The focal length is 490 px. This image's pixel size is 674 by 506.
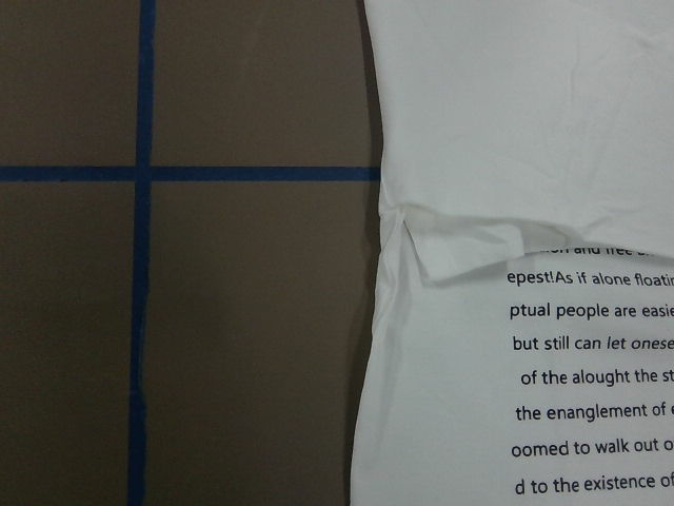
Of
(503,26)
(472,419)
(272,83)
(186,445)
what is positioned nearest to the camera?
(186,445)

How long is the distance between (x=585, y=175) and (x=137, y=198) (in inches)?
12.22

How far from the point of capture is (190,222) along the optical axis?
12.22 inches

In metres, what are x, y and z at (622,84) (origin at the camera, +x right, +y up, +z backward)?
(0.220, 0.132, -0.377)

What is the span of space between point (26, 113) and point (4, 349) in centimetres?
14.6

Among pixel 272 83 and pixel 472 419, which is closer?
pixel 472 419

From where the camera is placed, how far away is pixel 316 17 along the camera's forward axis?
34.9cm

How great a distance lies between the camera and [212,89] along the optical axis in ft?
1.08

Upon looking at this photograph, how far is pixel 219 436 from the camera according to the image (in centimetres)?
29.0

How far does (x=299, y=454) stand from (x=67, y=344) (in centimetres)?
15.2

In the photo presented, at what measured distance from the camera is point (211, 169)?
318mm

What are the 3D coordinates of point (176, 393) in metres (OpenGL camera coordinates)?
(-0.096, -0.082, -0.291)

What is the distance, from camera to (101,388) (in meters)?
0.29

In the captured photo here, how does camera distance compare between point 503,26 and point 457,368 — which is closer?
point 457,368

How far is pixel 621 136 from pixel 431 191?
15.9cm

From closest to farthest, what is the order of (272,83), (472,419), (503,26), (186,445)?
(186,445)
(472,419)
(272,83)
(503,26)

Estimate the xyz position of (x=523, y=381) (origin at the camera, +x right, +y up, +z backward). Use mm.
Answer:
(123, -82, -322)

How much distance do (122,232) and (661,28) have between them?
0.44 meters

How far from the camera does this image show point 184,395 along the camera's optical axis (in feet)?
0.96

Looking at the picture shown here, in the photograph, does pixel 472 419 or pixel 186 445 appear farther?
pixel 472 419

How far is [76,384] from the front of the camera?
0.28 meters

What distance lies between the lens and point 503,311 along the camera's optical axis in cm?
32.8

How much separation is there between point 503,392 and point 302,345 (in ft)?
0.44
